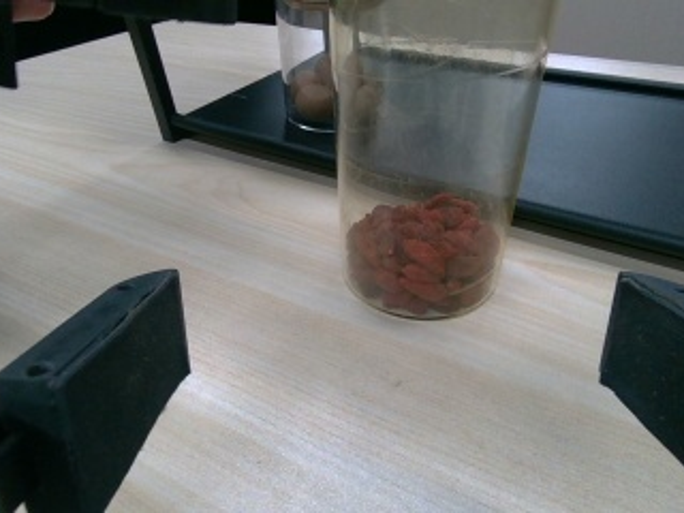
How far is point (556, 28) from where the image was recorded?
141.2 centimetres

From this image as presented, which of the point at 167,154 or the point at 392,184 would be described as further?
the point at 167,154

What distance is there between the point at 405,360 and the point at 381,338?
0.012 m

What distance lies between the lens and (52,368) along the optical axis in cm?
6.1

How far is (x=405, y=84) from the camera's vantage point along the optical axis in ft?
0.419

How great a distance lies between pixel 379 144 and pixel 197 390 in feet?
0.324

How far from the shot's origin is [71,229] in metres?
0.231

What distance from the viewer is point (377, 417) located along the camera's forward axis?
143 mm

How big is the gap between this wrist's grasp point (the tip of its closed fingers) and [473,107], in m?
0.058

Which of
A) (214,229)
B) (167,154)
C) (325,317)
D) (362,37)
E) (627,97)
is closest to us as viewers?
(362,37)

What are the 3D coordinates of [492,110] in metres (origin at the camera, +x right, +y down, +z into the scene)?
(0.043, -0.042, 0.131)

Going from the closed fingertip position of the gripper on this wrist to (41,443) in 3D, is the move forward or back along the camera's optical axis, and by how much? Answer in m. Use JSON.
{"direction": "back", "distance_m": 0.052}

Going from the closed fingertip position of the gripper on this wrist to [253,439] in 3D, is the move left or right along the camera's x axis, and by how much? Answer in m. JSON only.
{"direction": "left", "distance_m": 0.037}

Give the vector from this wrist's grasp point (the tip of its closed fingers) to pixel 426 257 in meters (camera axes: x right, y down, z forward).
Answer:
(0.018, -0.006, 0.047)

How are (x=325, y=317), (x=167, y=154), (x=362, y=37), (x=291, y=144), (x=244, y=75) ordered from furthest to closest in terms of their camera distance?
(x=244, y=75), (x=167, y=154), (x=291, y=144), (x=325, y=317), (x=362, y=37)

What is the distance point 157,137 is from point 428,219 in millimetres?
235

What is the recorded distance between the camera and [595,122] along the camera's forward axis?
28.7 centimetres

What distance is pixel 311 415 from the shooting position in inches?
5.69

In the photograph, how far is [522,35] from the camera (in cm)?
12.1

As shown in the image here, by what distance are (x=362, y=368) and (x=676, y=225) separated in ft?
0.518

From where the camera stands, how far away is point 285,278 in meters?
0.196

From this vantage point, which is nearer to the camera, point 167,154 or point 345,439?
point 345,439

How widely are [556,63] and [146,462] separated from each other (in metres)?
0.443

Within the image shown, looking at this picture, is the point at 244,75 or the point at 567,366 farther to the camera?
the point at 244,75

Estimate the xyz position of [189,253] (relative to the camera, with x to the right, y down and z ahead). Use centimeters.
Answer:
(-6.9, -0.1, 21.2)

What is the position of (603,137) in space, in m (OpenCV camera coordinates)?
(0.155, -0.070, 0.271)
